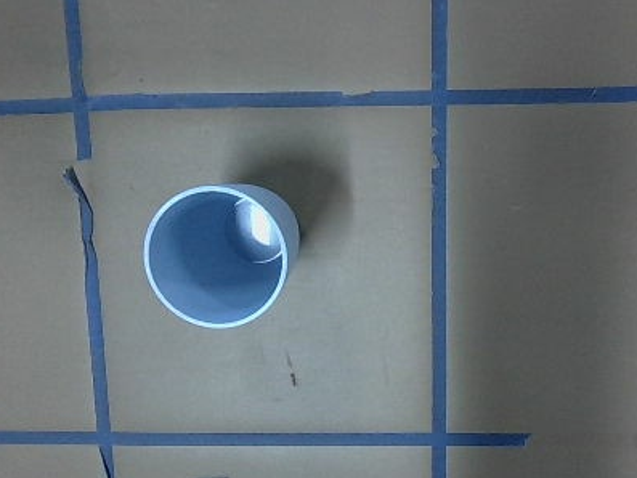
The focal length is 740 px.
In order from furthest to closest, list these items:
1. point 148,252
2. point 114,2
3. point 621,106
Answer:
1. point 114,2
2. point 621,106
3. point 148,252

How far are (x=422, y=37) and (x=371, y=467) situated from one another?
11.78 inches

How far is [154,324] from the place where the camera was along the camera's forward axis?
0.534m

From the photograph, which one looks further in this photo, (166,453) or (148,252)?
(166,453)

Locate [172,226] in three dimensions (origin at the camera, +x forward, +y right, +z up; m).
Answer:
(0.444, -0.084, 0.007)

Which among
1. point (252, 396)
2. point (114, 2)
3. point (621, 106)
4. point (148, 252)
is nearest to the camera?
point (148, 252)

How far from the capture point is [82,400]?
1.806 feet

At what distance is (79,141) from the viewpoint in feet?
1.702

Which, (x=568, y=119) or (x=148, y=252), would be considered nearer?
(x=148, y=252)

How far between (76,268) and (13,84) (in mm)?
130

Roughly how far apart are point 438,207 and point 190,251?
0.163 metres

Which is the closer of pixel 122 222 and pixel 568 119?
pixel 568 119

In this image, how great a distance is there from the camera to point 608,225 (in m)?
0.478

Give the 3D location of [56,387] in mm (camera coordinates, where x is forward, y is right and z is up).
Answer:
(551, -184, -105)

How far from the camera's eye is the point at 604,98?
46.5 cm

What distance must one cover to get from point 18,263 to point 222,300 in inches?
6.77

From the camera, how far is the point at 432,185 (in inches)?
19.31

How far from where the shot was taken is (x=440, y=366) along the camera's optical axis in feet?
1.675

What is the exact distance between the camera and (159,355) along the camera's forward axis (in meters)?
0.538

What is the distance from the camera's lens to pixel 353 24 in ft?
1.575

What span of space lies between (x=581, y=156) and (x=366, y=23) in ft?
0.541

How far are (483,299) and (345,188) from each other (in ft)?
0.394

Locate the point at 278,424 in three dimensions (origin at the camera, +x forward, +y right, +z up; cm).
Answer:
(53.4, -2.8, -13.1)
